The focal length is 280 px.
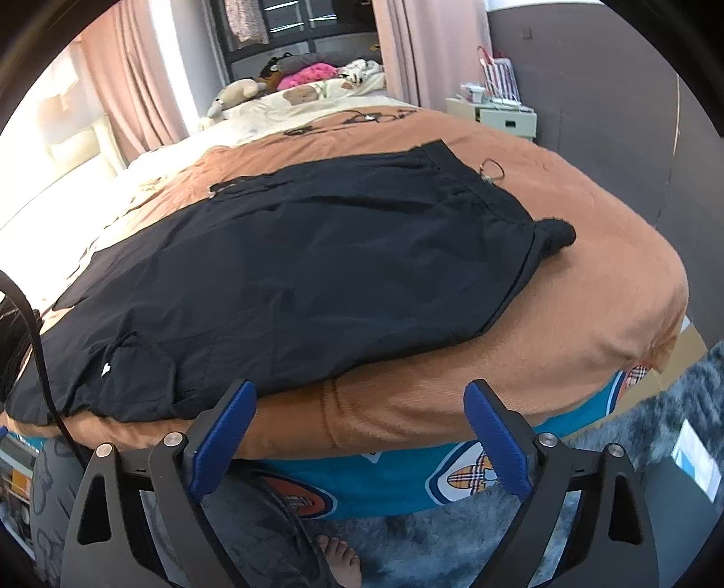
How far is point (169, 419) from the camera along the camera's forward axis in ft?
0.488

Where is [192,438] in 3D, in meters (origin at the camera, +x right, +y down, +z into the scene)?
(-0.050, 0.040, 0.066)

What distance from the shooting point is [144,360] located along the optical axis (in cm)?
16.8

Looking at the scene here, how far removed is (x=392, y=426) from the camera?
148 millimetres

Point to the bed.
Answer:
[588, 281]

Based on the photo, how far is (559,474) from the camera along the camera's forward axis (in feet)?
0.162

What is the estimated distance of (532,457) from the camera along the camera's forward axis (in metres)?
0.058

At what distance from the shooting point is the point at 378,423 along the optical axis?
148 millimetres

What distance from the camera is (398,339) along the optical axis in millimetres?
155

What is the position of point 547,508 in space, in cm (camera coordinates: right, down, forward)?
(4.0, 4.5, 4.0)

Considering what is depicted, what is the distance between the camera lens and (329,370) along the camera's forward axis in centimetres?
15.1

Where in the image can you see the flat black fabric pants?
(294,271)
